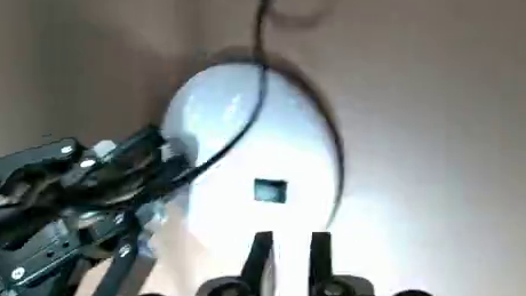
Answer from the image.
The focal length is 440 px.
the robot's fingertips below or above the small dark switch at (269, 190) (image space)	below
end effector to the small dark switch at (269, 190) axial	12.8 centimeters
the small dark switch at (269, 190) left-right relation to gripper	left
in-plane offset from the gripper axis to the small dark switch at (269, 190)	2.3 centimeters to the left / 2.1 centimeters down
